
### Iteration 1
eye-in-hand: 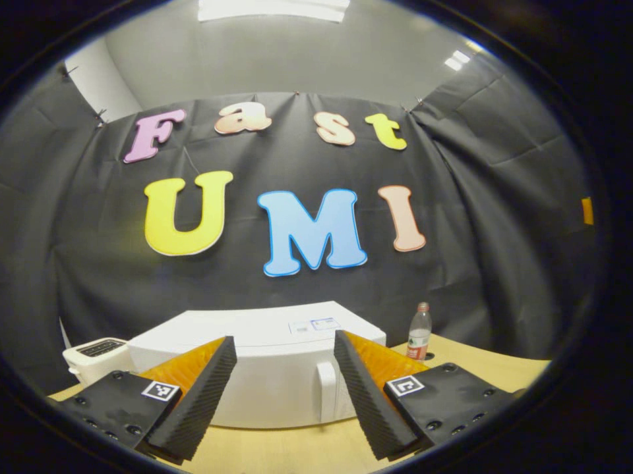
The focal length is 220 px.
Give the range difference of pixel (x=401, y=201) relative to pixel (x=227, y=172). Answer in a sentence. Compared with pixel (x=227, y=172), pixel (x=401, y=201) is farther from the lens by 16.2cm.
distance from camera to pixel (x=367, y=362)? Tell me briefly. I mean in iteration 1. The estimated depth of pixel (x=367, y=362) from the camera is 9.8cm.

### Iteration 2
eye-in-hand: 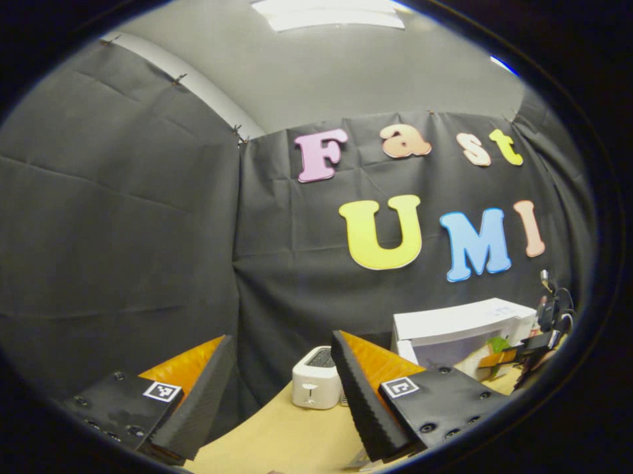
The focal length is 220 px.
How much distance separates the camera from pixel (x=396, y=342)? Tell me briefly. The distance from the camera to pixel (x=396, y=342) is 48.1cm.
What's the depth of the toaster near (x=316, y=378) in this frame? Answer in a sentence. The toaster near (x=316, y=378) has a depth from the camera of 41.5cm.
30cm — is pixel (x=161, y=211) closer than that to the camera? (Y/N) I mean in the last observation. N
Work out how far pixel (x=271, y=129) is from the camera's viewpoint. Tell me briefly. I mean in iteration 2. The distance from the camera to pixel (x=271, y=129) is 262.9cm.
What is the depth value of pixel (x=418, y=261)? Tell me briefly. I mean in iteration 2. Pixel (x=418, y=261) appears at a camera distance of 78.7cm.
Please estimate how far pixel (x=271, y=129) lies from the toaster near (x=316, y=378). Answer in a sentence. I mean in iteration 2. A string stretched from pixel (x=271, y=129) to the toaster near (x=316, y=378) would measure 316.0cm.
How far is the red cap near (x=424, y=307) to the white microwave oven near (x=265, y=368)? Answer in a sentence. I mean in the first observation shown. The estimated distance from the white microwave oven near (x=265, y=368) to the red cap near (x=424, y=307) is 43.9cm.
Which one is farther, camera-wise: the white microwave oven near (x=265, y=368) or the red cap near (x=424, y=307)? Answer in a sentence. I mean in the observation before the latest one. Of the pair the white microwave oven near (x=265, y=368) and the red cap near (x=424, y=307), the one farther out is the red cap.
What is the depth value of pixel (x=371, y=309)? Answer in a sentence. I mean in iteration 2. Seen from the camera, pixel (x=371, y=309) lies at a depth of 77.1cm.
